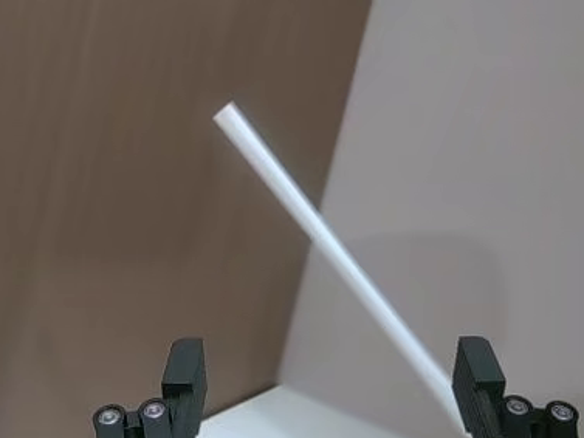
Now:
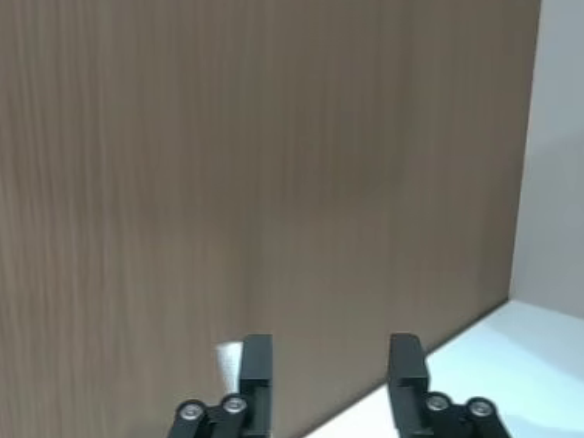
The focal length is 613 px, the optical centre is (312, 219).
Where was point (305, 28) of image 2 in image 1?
[165, 62]
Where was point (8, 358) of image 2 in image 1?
out of view
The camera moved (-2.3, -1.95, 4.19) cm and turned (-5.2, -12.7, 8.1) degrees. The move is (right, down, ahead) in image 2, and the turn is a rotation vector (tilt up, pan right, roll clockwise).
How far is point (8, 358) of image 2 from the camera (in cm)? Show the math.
In image 1: out of view, so can't triangulate
Estimated depth: about 31.5 cm
